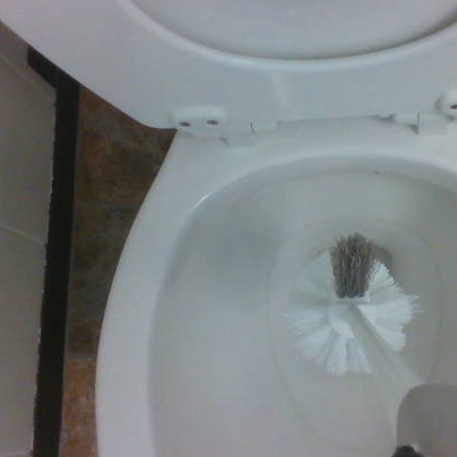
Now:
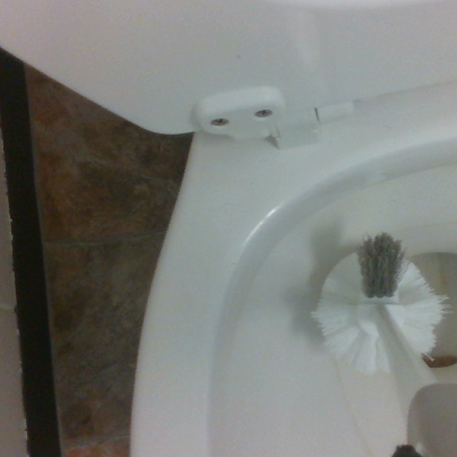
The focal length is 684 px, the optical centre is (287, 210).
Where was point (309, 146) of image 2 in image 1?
[249, 147]
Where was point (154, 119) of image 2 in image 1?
[146, 116]
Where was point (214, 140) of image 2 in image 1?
[186, 136]
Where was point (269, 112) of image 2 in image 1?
[216, 122]
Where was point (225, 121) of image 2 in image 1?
[188, 124]
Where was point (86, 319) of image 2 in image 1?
[99, 264]
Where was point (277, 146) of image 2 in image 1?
[228, 144]
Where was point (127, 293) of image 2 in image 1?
hidden
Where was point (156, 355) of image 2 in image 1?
[129, 267]
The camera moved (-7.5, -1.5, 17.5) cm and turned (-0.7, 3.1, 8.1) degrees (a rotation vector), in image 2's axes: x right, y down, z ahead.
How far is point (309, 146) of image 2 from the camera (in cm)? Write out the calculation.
Match in image 1: (249, 147)
Lens distortion: small
With the camera's turn undone = (249, 147) rotated by (0.7, -3.1, -8.1) degrees = (203, 147)
Parallax in x = 203 - 309 = -106 px
Pixels from centre = 203 - 287 = -84 px
Depth = (focal length * move right - pixels from centre * move ahead) / parallax = (684 * (-7.5) - (-84) * 17.5) / (-106) = (-5130 - (-1470)) / (-106) = -3660 / (-106) = 34.5 cm
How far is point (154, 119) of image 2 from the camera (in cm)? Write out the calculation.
Match in image 1: (146, 116)
Lens distortion: small
With the camera's turn undone = (146, 116) rotated by (0.7, -3.1, -8.1) degrees = (94, 130)
Parallax in x = 94 - 154 = -60 px
Pixels from centre = 94 - 287 = -193 px
Depth = (focal length * move right - pixels from centre * move ahead) / parallax = (684 * (-7.5) - (-193) * 17.5) / (-60) = (-5130 - (-3377.5)) / (-60) = -1752.5 / (-60) = 29.2 cm
